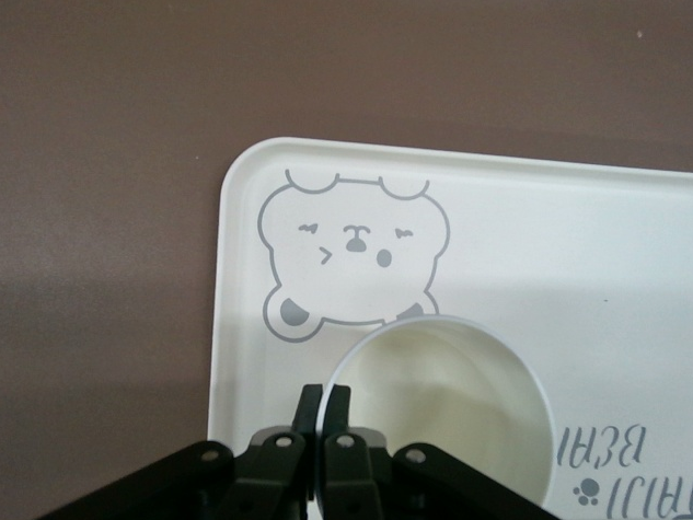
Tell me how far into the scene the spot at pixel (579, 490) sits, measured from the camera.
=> 9.2 inches
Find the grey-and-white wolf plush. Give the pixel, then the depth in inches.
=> not in view
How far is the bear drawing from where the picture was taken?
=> 8.9 inches
